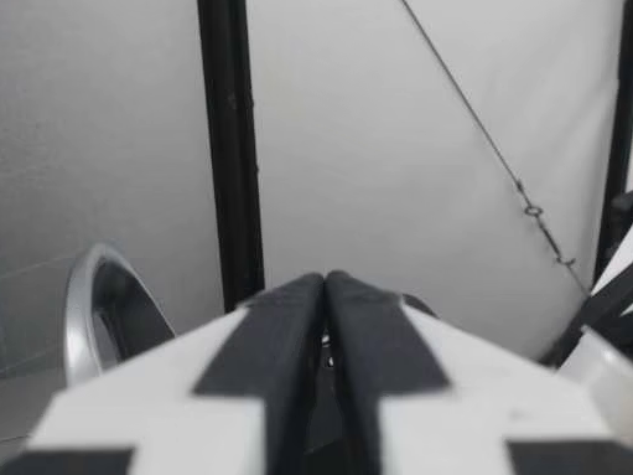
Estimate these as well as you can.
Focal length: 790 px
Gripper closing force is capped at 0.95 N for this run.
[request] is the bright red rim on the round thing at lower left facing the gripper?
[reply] The rim on that round object is silver-grey, not red.
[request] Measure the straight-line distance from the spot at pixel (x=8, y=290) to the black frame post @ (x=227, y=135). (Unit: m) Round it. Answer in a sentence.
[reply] They're about 0.14 m apart.
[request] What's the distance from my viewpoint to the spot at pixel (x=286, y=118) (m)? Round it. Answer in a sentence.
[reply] I'd say 0.48 m.
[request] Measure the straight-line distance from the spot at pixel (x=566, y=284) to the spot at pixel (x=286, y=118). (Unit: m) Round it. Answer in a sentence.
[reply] I'd say 0.44 m.
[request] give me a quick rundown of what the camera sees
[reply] Black and white gripper fingers come up from the bottom and meet near the middle. Behind them are pale panels with dark upright posts, and a thin cable slants down on the right. A round silver-rimmed object sits at the lower left.
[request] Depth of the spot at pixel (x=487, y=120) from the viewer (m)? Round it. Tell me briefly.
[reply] Somewhere near 0.63 m.
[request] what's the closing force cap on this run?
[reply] 0.95 N
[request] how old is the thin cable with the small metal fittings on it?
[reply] Can't tell the cable's age from a photo.
